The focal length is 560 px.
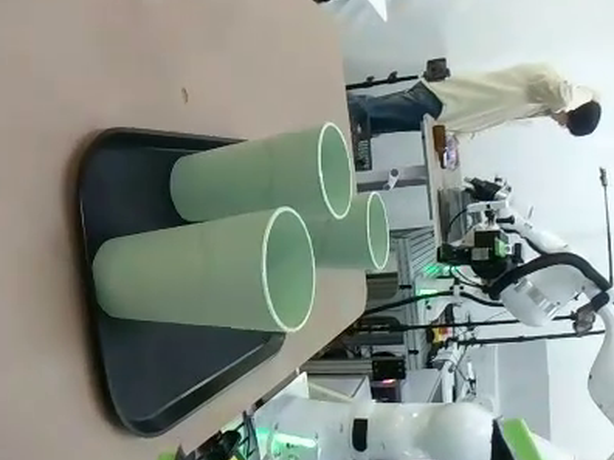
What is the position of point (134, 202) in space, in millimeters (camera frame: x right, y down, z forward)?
(-152, -25, 479)

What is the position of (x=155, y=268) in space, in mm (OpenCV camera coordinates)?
(-106, 27, 384)

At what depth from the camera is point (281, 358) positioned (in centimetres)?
77.1

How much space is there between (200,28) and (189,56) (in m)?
0.05

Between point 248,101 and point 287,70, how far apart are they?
176 millimetres

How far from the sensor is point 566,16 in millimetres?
2942

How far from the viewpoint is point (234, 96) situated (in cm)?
70.0

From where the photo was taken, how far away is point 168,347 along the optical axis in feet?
1.71

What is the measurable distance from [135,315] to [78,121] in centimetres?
15.8

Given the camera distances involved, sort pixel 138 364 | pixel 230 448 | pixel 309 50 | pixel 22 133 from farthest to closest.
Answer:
pixel 309 50 → pixel 230 448 → pixel 138 364 → pixel 22 133

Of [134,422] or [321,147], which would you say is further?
[321,147]

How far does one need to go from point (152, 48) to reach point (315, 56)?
546 millimetres

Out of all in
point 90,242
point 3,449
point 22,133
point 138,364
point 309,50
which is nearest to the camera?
point 3,449

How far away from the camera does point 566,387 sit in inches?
118.97

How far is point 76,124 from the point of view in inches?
16.32

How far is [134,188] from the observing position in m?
0.48

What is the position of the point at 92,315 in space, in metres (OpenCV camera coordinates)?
(-0.170, 0.066, 0.419)

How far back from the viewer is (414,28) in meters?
3.22

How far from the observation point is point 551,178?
3.13 meters

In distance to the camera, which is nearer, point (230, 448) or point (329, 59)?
point (230, 448)

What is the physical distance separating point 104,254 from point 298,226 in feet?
0.49

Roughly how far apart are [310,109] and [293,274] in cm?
60.3
